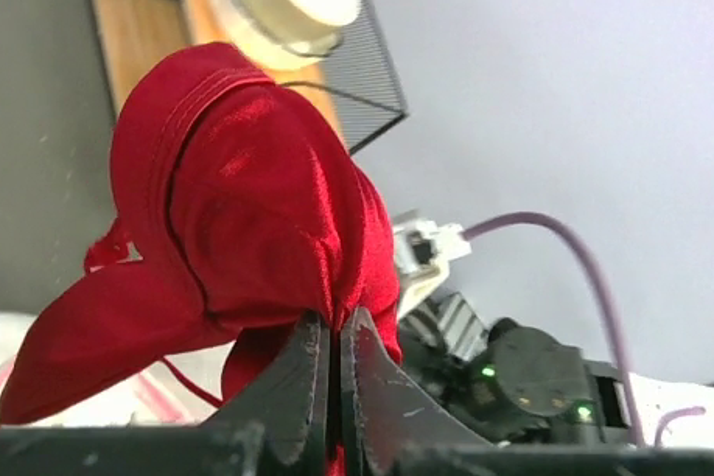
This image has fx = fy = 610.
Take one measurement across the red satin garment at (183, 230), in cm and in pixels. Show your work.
True size: about 7.1 cm
Opposite edges: (164, 60), (197, 349)
Size in pixels = sqrt((197 - 164)^2 + (349 - 60)^2) = 291 px
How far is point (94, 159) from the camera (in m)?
0.621
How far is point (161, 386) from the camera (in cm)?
49.3
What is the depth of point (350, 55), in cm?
71.1
